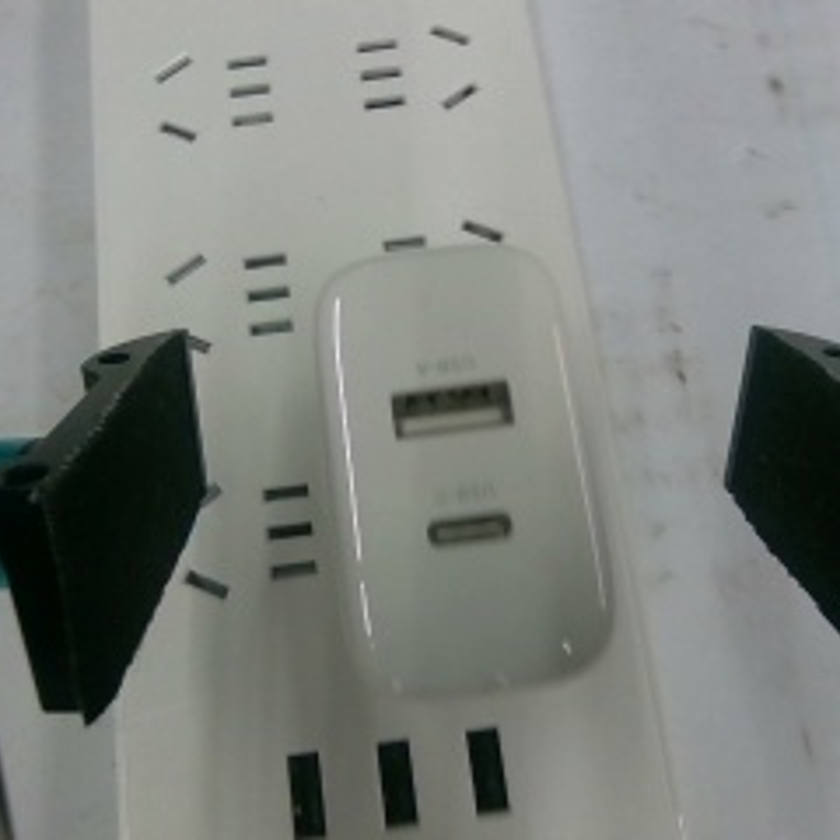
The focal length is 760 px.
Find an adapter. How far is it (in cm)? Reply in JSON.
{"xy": [474, 579], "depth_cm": 12.0}
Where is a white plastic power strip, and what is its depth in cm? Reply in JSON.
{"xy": [327, 134], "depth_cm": 14.2}
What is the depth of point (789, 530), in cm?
9.5
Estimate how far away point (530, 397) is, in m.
0.127
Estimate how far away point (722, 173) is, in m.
0.172
